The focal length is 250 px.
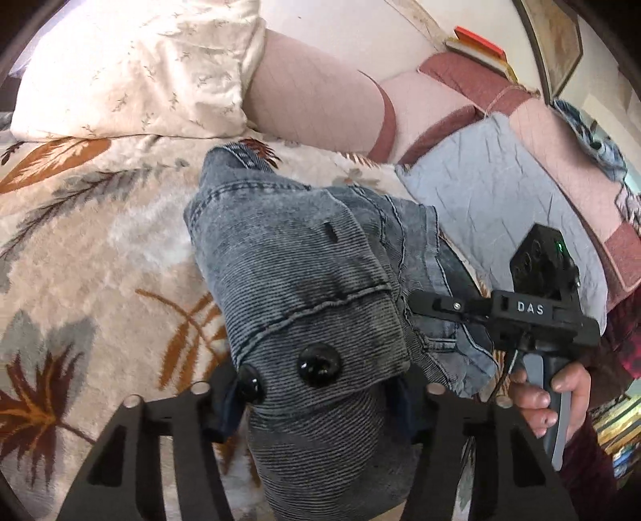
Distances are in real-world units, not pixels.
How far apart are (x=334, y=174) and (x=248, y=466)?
0.394m

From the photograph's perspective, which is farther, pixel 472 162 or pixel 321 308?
pixel 472 162

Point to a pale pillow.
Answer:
(132, 68)

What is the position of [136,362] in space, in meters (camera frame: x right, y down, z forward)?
(-0.098, 0.047, 0.102)

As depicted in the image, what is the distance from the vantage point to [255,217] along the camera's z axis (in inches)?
4.42

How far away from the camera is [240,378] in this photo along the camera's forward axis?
0.081m

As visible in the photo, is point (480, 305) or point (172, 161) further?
point (172, 161)

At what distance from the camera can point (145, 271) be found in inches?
5.34

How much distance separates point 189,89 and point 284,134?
0.759 feet

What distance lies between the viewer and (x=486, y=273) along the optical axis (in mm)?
459

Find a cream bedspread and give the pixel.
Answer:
(80,225)

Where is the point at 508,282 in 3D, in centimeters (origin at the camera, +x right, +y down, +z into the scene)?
(41.9, 1.5, 41.7)

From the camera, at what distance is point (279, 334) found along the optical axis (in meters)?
0.085

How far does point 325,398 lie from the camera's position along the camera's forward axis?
0.078 metres

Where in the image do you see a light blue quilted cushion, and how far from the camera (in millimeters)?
(493, 200), 440 millimeters

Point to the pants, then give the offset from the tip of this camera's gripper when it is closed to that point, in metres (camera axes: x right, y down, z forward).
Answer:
(297, 257), offset (-0.008, -0.042, -0.030)

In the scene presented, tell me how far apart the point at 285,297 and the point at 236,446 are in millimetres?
87

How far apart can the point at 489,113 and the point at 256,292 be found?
2.531 feet

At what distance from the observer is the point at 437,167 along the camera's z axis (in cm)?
50.6

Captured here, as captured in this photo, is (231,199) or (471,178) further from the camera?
(471,178)

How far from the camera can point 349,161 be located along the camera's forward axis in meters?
0.476
